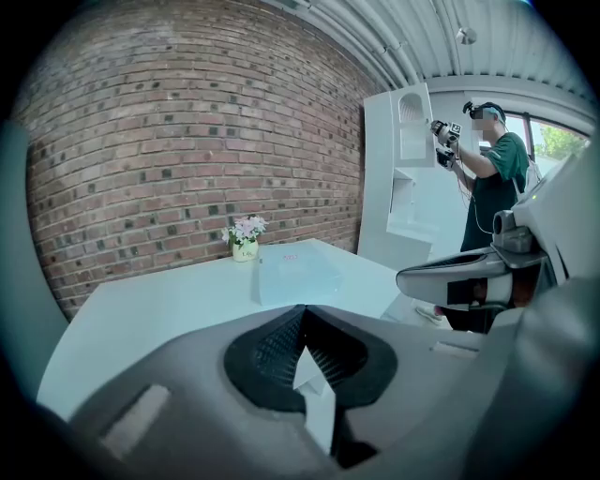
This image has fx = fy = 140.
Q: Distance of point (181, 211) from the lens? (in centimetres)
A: 47.4 centimeters
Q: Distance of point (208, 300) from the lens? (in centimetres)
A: 35.2 centimeters
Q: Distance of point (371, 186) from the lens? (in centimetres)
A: 103.4 centimeters
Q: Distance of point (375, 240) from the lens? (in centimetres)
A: 110.2 centimeters
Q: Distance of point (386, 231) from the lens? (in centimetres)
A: 101.2 centimeters
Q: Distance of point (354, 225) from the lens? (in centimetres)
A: 125.1 centimeters
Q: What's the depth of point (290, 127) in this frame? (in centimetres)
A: 65.4 centimeters
